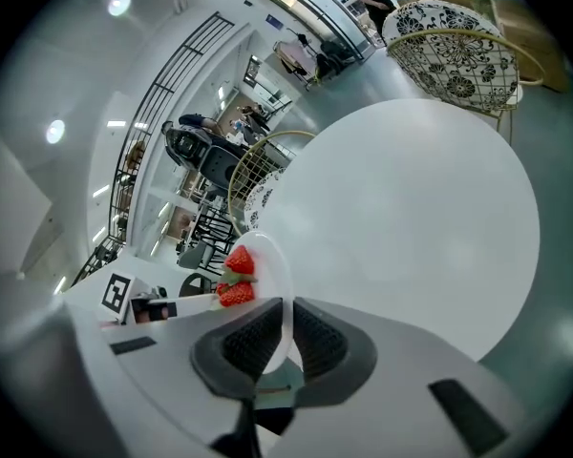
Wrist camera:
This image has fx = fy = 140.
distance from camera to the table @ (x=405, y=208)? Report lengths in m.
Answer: 0.141 m
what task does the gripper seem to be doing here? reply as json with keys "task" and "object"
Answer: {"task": "holding a plate or shallow dish over a table", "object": "white dish with strawberries"}
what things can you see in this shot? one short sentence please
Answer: there's a gripper, some red strawberries on a white dish, a round white table, several chairs, a railing and a few people in the background.
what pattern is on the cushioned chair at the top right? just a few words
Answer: black flowers on white
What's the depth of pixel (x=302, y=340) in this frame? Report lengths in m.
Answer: 0.089 m
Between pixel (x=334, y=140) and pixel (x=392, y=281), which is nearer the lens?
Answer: pixel (x=392, y=281)
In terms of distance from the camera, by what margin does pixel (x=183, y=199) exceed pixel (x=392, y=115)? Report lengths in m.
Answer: 3.620 m
